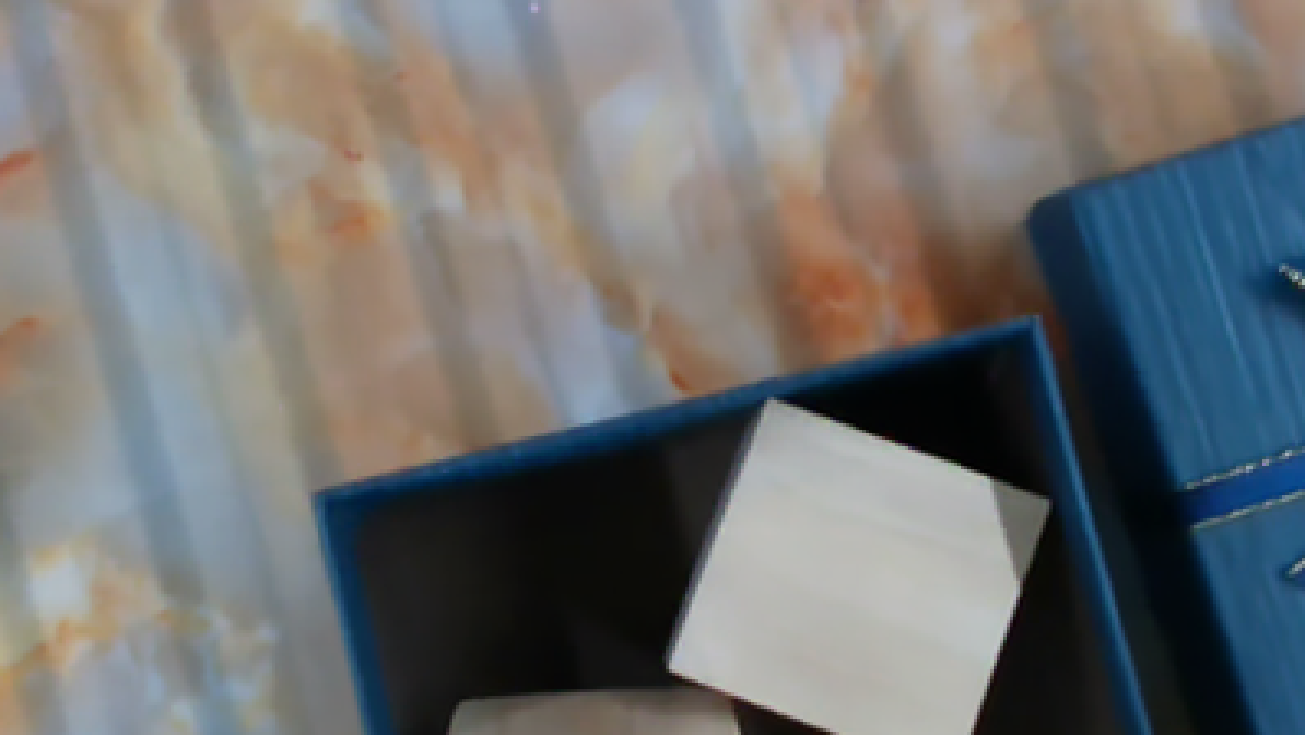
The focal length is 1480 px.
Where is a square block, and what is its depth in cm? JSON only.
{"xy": [867, 559], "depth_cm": 29.5}
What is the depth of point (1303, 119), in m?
0.32
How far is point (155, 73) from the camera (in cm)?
36.7
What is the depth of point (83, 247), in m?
0.37
